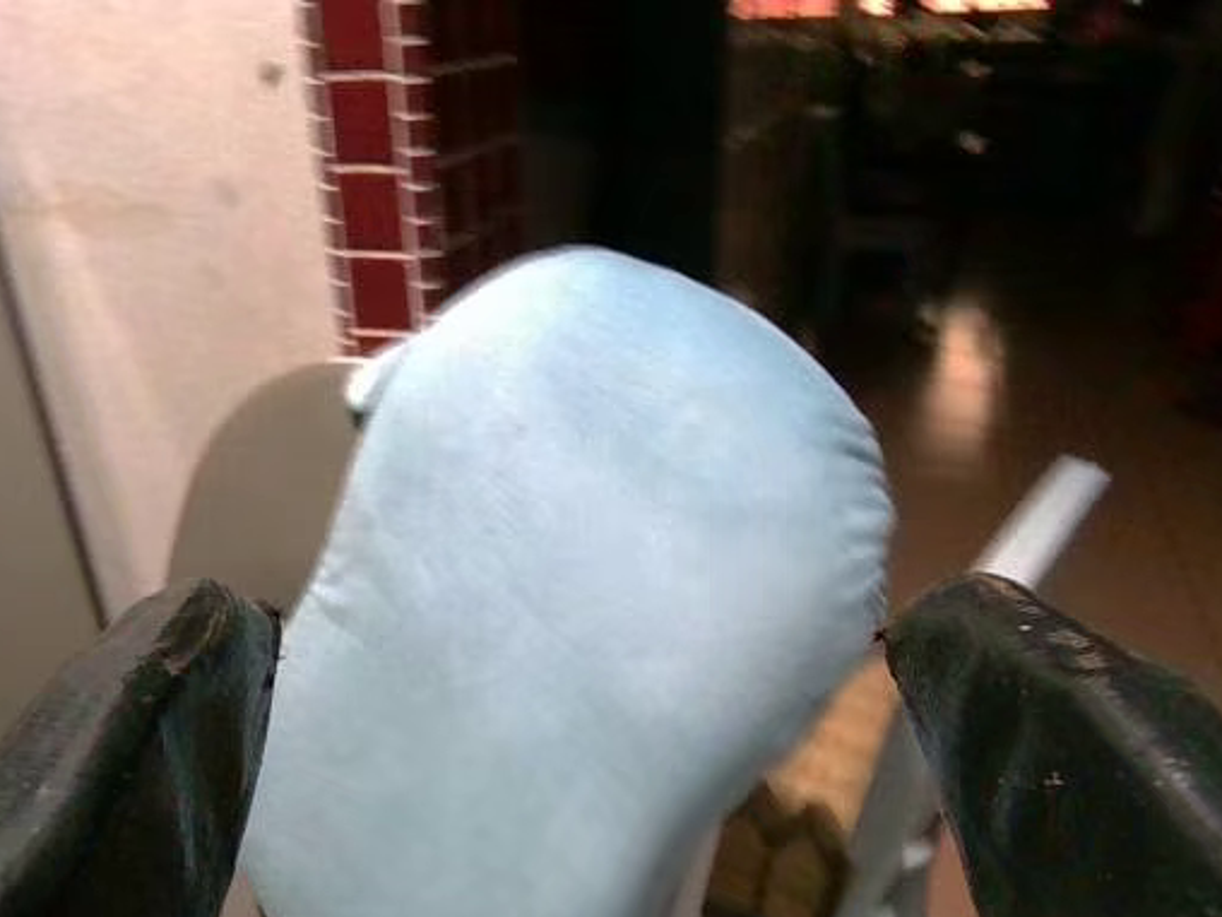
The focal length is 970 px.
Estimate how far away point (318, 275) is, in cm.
68.9
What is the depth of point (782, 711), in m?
0.481
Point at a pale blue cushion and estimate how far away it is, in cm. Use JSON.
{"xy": [578, 648], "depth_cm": 48.7}
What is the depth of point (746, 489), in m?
0.468
